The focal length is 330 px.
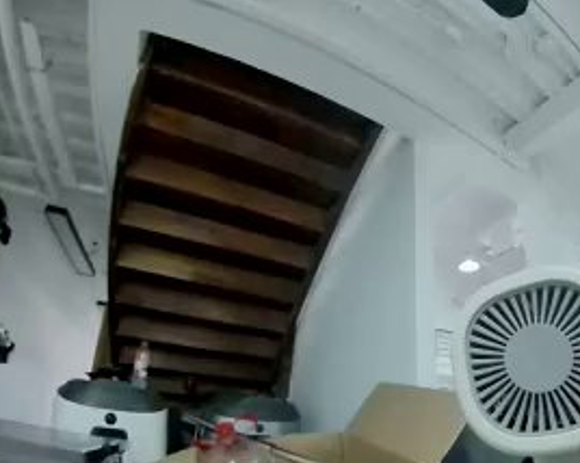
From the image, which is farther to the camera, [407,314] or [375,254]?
[375,254]

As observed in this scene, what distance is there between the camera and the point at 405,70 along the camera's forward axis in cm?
155.3

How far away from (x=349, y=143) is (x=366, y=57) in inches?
20.34

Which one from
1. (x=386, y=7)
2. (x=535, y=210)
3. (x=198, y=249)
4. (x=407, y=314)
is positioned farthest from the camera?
(x=198, y=249)

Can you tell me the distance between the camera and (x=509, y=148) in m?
1.689

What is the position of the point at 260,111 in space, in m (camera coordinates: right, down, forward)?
(-0.172, -0.628, 1.837)

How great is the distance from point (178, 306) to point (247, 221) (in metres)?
0.743

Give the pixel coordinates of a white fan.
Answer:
(544, 371)

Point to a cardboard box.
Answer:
(368, 435)

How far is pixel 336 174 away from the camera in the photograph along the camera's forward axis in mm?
2038

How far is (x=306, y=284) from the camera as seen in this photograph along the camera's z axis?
2.247 m

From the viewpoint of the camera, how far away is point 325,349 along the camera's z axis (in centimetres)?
201.6

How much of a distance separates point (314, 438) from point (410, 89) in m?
1.604

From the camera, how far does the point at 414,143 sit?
1.698m

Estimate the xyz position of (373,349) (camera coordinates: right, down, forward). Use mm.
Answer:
(358, 539, 1416)

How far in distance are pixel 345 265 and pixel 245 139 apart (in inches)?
37.08

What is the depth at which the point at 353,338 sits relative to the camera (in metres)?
1.647

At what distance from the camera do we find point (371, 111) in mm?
1660

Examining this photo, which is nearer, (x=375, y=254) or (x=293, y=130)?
(x=375, y=254)
